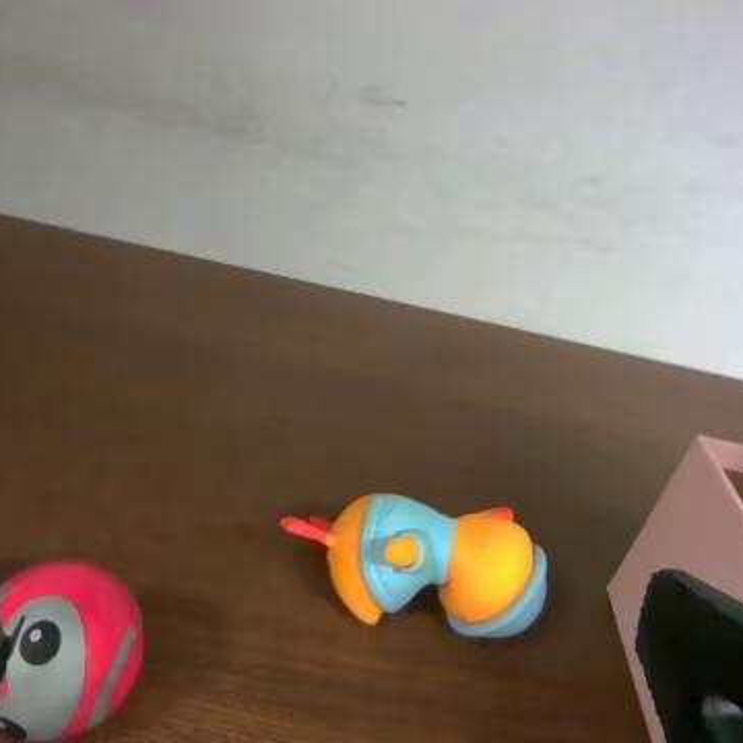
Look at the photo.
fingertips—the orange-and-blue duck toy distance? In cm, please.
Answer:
19.3 cm
